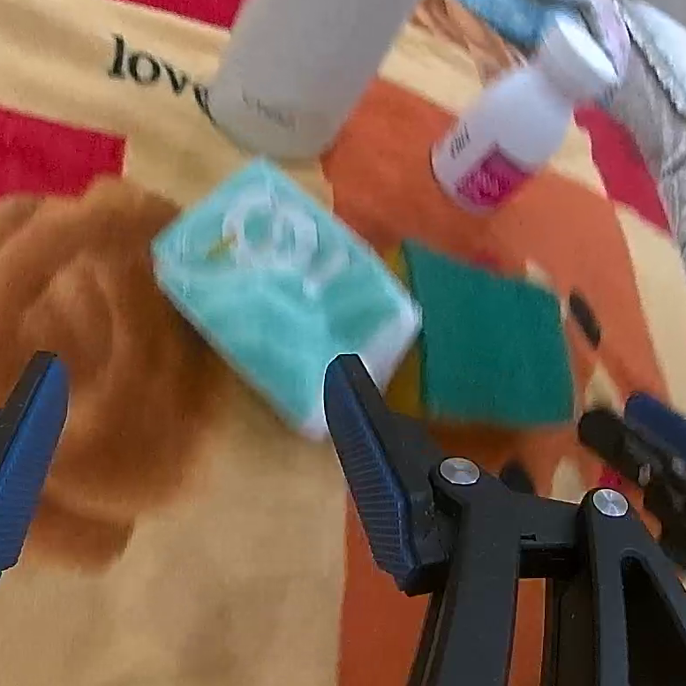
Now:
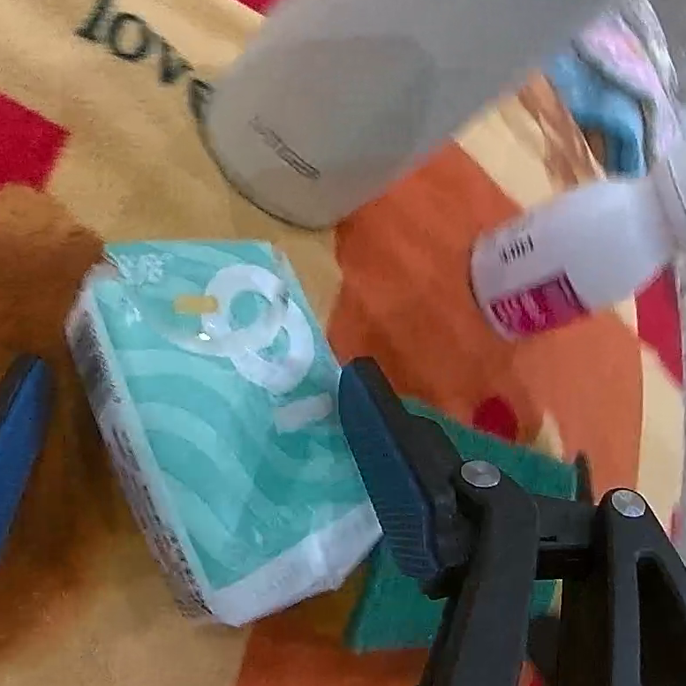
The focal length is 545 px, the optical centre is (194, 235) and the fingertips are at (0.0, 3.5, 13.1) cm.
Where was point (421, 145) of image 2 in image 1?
[360, 88]
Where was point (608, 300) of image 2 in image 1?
[541, 158]
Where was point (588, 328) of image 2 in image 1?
[545, 191]
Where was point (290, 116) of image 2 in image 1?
[266, 91]
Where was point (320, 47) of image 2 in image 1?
[272, 41]
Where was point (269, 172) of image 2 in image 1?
[262, 131]
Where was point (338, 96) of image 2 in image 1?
[289, 67]
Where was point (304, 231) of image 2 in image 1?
[298, 163]
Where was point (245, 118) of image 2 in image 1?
[236, 101]
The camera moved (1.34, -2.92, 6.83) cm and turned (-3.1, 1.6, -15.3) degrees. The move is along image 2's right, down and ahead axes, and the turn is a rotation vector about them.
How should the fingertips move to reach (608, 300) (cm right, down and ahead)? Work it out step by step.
In image 1: (541, 158)
Lens distortion: too large to triangulate
Estimated depth ≈ 15.9 cm
Right of the camera ≈ 15.4 cm
Down from the camera ≈ 2.4 cm
Offset = (right, down, depth) − fingertips = (15.4, 2.4, 15.9) − (0.0, 3.5, 13.1) = (15.4, -1.1, 2.8) cm
Would the fingertips close on that exact spot? no
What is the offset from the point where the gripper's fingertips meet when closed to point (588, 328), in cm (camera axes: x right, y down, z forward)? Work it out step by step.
In image 1: (545, 191)
Lens distortion: too large to triangulate
Estimated depth ≈ 22.9 cm
Right of the camera ≈ 20.7 cm
Down from the camera ≈ 4.9 cm
Offset = (right, down, depth) − fingertips = (20.7, 4.9, 22.9) − (0.0, 3.5, 13.1) = (20.7, 1.4, 9.8) cm
Would the fingertips close on that exact spot? no
